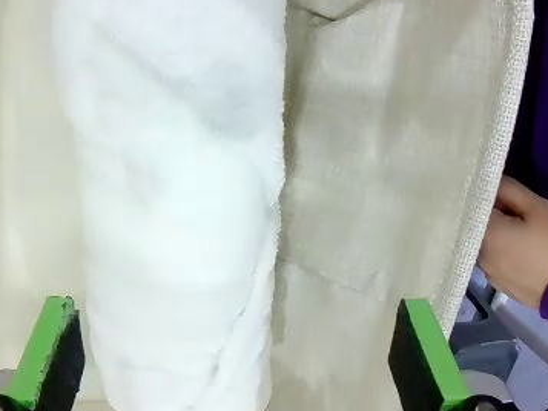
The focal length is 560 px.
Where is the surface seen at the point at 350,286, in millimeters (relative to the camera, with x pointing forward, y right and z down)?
(246, 34, 36)

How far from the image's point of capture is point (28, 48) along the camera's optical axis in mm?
215

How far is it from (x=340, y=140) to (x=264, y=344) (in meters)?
0.096

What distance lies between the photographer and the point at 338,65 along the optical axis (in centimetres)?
24.4

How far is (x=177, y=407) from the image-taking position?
0.231 m

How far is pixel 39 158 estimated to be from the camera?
0.771 ft

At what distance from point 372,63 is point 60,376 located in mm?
178

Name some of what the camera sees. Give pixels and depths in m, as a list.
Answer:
- white towel (169, 151): 0.180 m

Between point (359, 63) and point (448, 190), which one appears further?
point (359, 63)

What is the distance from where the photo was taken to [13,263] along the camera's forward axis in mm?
249

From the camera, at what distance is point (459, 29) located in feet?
0.580

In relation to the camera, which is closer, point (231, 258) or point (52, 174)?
point (231, 258)

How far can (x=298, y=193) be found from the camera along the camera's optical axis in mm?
271

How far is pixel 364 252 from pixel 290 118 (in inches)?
2.92

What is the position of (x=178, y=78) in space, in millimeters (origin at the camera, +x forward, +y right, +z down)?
(169, -29, -39)

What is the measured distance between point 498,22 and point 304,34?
0.352 feet

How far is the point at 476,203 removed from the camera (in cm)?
18.5

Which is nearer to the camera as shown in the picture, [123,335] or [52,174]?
[123,335]
